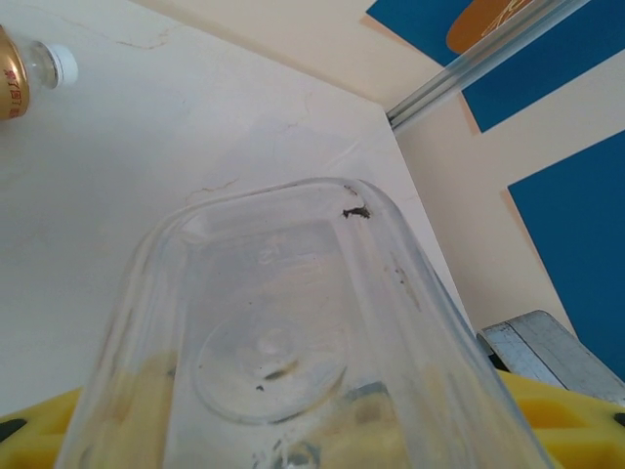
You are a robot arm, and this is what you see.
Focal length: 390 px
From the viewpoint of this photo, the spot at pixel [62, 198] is 283 mm away.
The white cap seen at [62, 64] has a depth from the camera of 276 mm.
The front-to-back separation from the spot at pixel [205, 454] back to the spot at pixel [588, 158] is 515 mm.
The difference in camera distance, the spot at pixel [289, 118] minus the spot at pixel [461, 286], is -199 mm.
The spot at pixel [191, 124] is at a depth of 401 mm.
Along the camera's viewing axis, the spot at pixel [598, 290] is 581 mm out.
